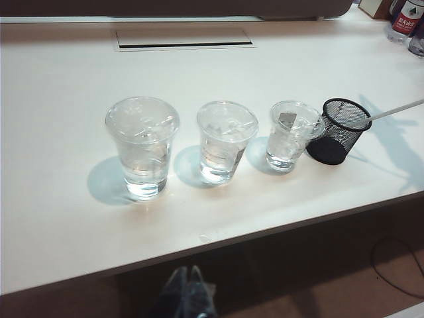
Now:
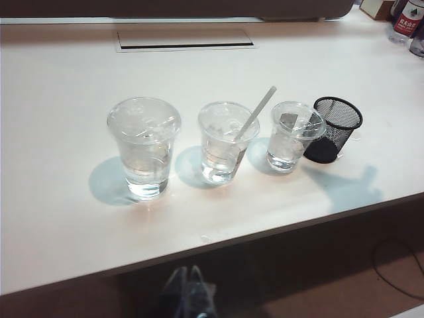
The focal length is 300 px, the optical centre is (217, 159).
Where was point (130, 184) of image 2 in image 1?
[128, 184]
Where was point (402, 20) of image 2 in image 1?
[401, 19]
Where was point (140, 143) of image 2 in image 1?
[138, 143]
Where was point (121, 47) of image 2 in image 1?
[120, 46]
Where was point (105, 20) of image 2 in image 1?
[104, 19]
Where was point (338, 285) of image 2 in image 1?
[337, 284]
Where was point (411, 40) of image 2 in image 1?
[410, 39]
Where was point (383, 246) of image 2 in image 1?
[382, 245]
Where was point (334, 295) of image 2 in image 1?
[333, 294]
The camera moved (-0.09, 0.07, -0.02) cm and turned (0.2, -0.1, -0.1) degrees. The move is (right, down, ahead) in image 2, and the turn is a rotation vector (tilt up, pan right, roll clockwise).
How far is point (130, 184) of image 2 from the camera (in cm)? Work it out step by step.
Same point in image 1: (128, 184)
Lens distortion: small
Without the rotation = (128, 184) rotated by (-0.2, 0.1, 0.1) degrees = (128, 185)
Parallax in x = 128 - 130 = -2 px, too small to triangulate
Depth ≈ 46.9 cm
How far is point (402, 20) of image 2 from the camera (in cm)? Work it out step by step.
Same point in image 1: (401, 19)
Lens distortion: small
Without the rotation = (401, 19) rotated by (-0.2, 0.1, 0.1) degrees = (402, 20)
Parallax in x = 402 - 402 = 0 px, too small to triangulate
Depth ≈ 100.5 cm
